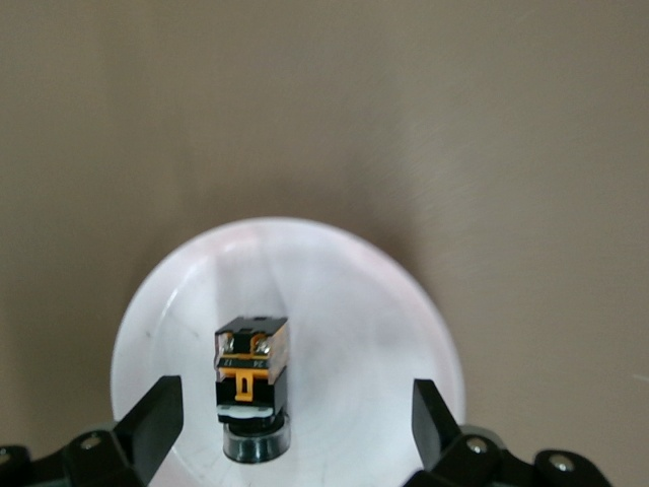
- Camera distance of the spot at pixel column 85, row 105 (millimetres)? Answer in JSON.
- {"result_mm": 224}
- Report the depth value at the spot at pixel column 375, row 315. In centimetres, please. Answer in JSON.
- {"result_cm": 20.1}
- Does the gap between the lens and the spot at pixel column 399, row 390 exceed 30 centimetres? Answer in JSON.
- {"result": false}
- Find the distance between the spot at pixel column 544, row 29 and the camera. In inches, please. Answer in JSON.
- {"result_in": 7.5}
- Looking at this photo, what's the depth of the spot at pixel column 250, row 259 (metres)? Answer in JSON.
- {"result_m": 0.206}
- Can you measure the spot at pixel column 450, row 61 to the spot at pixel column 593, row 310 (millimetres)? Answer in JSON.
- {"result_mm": 145}
